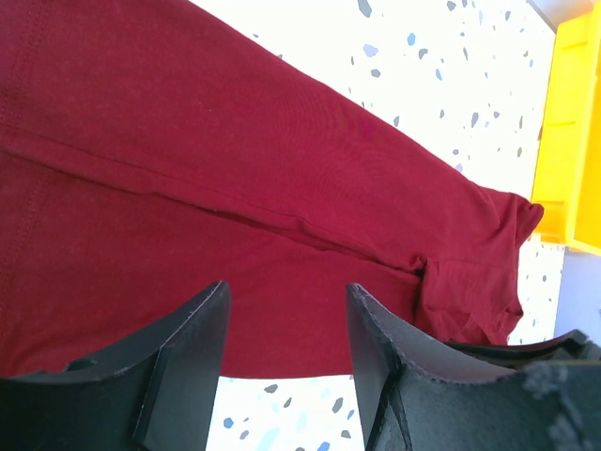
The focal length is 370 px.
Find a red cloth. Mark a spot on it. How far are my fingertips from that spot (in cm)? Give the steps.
Where the fingertips would meet: pixel (286, 289), depth ~ 14.8 cm
Red cloth: pixel (174, 162), depth ~ 23.2 cm
Ahead = object depth - fingertip depth = 23.2 - 14.8 = 8.4 cm
Right of the fingertips ~ -7.6 cm
Down from the fingertips ~ -6.7 cm
Distance = sqrt(ahead**2 + right**2 + down**2) = sqrt(8.4**2 + (-7.6)**2 + (-6.7)**2) = 13.2 cm
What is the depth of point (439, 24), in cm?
40.0
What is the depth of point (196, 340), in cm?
10.1
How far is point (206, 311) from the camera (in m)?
0.111
